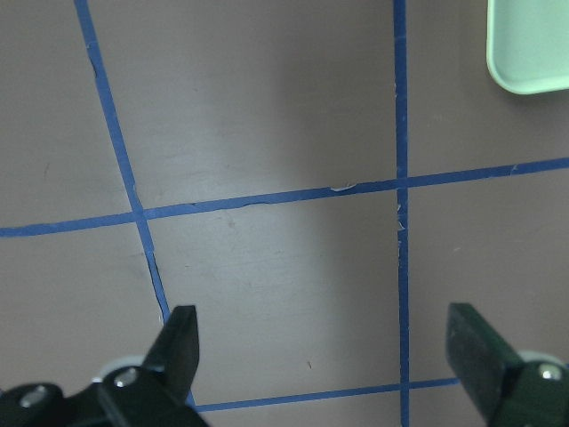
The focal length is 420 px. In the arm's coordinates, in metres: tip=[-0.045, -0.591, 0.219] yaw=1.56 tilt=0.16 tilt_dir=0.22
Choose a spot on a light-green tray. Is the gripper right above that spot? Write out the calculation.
Light-green tray: at (528, 30)
Going straight down, the gripper lands at: (300, 168)
Gap right in the picture: about 0.182 m
Gap up in the picture: about 0.108 m
Picture right, in the arm's axes = (cos(yaw), sin(yaw)) = (cos(1.56), sin(1.56)) = (0.011, 1.000)
Picture up, in the arm's axes = (-sin(yaw), cos(yaw)) = (-1.000, 0.011)
Move = gap right * picture right + gap up * picture up = 0.182 * (0.011, 1.000) + 0.108 * (-1.000, 0.011) = (-0.106, 0.183) m
Goal = tip + move = (-0.045, -0.591) + (-0.106, 0.183) = (-0.151, -0.408) m
Distance to move = sqrt((-0.106)^2 + 0.183^2) = 0.211 m
Lined up (within 0.02 m)? 0.211 >= 0.02, so no
